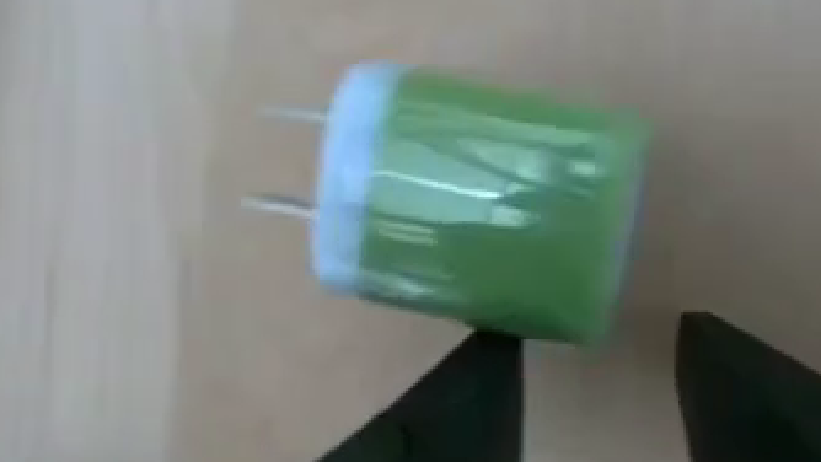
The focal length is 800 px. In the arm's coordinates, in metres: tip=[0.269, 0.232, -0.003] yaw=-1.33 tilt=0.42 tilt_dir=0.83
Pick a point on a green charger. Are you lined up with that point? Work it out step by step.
Green charger: at (470, 215)
Spot straight below the gripper: (595, 338)
Error right in the picture ≈ -0.007 m
Error up in the picture ≈ 0.017 m
Picture right, in the arm's axes = (cos(yaw), sin(yaw)) = (cos(-1.33), sin(-1.33)) = (0.238, -0.971)
Picture up, in the arm's axes = (-sin(yaw), cos(yaw)) = (0.971, 0.238)
Move = error right × picture right + error up × picture up = -0.007 × (0.238, -0.971) + 0.017 × (0.971, 0.238) = (0.015, 0.011) m
Goal = tip + move = (0.269, 0.232) + (0.015, 0.011) = (0.284, 0.243) m
Length of the move = √(0.015² + 0.011²) = 0.019 m
Lined up (within 0.02 m)? 0.019 < 0.02, so yes
